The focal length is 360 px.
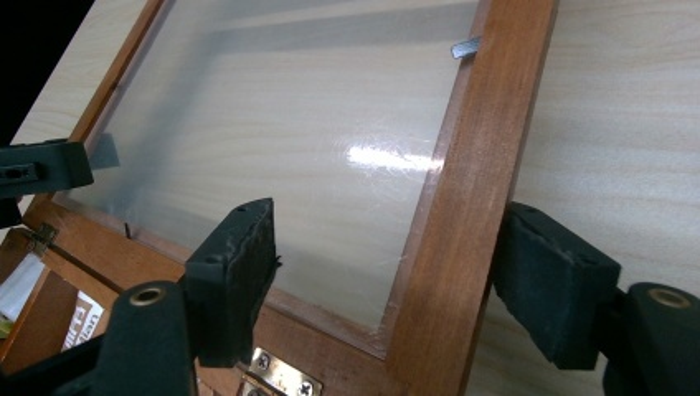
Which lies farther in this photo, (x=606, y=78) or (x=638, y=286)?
(x=606, y=78)

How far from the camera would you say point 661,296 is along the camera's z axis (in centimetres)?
6.1

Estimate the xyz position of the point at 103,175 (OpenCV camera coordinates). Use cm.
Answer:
(-19.8, -1.8, 28.7)

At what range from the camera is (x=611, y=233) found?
0.386 feet

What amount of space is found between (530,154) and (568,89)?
31mm

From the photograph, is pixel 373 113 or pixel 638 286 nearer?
pixel 638 286

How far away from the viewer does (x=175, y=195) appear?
231 millimetres

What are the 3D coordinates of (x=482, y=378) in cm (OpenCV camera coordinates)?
(4.5, 6.1, 12.0)

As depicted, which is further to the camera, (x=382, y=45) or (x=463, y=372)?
(x=382, y=45)

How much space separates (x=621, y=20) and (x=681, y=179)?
69mm

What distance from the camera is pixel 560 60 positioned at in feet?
0.48

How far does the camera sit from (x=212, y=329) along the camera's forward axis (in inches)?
2.69

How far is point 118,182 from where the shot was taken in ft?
0.89

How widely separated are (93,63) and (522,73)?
0.45 m

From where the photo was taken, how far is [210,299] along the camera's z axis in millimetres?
67

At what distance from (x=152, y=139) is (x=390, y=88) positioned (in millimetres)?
191

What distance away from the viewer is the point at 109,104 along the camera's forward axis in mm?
315

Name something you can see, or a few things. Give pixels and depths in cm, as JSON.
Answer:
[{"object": "hinges", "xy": [274, 372], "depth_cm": 8.7}]
